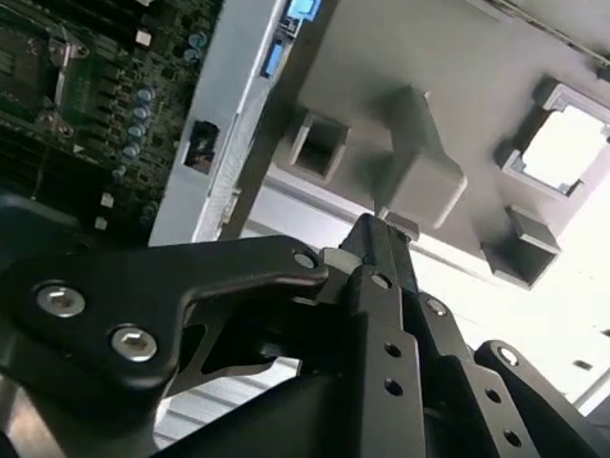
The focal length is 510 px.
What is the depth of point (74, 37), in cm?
30.8
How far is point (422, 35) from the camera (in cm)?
31.2
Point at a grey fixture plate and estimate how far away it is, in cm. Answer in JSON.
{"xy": [401, 32], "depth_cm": 31.2}
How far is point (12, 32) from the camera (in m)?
0.306
